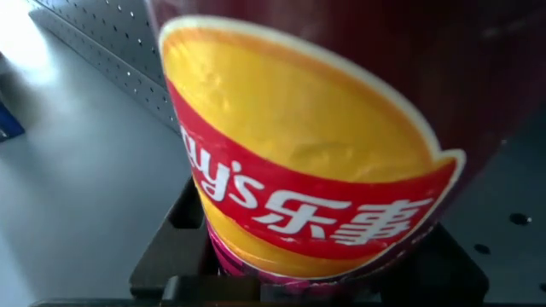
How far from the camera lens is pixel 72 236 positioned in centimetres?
25.0

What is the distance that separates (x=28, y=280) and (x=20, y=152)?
18.5 cm

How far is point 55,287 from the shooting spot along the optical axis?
21.7 centimetres

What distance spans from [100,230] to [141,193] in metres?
0.048

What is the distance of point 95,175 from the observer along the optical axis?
0.986 feet

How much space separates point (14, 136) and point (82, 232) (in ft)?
0.656

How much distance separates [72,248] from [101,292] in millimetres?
57

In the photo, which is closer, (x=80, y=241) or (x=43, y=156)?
(x=80, y=241)

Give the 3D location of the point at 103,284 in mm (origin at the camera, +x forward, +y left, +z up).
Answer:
(217, 132, -104)

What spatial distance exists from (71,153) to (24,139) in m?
0.080

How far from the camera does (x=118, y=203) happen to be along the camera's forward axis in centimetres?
27.3

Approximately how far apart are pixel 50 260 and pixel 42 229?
0.040 meters

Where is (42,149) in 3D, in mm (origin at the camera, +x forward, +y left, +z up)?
(332, 276, 3)

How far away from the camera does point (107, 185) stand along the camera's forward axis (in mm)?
290

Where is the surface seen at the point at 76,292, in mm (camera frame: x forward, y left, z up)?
(213, 151, -109)

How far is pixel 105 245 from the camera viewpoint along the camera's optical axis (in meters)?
0.243

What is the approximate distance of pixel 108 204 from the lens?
27.4 centimetres

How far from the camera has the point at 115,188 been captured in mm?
286

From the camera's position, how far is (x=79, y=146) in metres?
0.328
